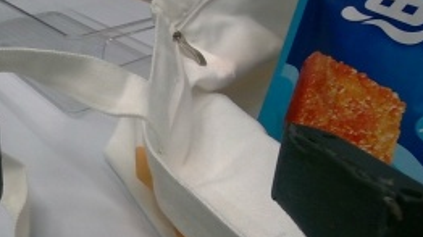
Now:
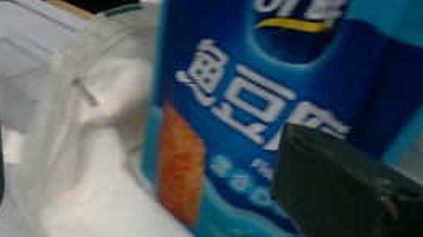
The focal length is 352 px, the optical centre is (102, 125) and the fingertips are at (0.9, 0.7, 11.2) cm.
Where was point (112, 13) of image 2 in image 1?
out of view
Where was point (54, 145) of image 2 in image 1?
[171, 104]
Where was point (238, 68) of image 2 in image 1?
out of view
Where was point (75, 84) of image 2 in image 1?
[176, 39]
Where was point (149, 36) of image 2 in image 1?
out of view
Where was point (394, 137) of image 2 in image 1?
out of view
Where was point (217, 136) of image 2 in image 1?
out of view
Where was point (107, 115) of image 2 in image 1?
[220, 76]
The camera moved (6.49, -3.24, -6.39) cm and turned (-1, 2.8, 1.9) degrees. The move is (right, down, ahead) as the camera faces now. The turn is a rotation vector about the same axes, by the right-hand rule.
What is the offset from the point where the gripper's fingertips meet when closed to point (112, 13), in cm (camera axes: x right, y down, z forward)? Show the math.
Same point in image 1: out of view, so can't triangulate
Depth: about 32.6 cm
Right of the camera = (x - centre x) * depth / focal length = (112 - 102) * 32.6 / 352 = 0.9 cm
Down from the camera = (y - centre y) * depth / focal length = (13 - 125) * 32.6 / 352 = -10.4 cm
From the fingertips = (right, down, depth) - fingertips = (0.9, -10.4, 32.6) - (0.9, 0.7, 11.2) = (0.0, -11.1, 21.4) cm
Between the fingers? no
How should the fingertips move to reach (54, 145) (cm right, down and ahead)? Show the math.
Same point in image 1: (171, 104)
Lens distortion: small
Without the rotation = (171, 104) rotated by (1, -2.8, -1.9) degrees = (153, 96)
Parallax in x = 153 - 54 = 99 px
Pixels from centre = 153 - 102 = 51 px
Depth = (focal length * move right - pixels from centre * move ahead) / parallax = (352 * 6.49 - 51 * (-6.39)) / 99 = (2284.48 - (-325.89)) / 99 = 2610.37 / 99 = 26.4 cm
Right of the camera = (x - centre x) * depth / focal length = (54 - 102) * 26.4 / 352 = -3.6 cm
Down from the camera = (y - centre y) * depth / focal length = (145 - 125) * 26.4 / 352 = 1.5 cm
From the fingertips = (right, down, depth) - fingertips = (-3.6, 1.5, 26.4) - (0.9, 0.7, 11.2) = (-4.5, 0.8, 15.2) cm
Between the fingers? no
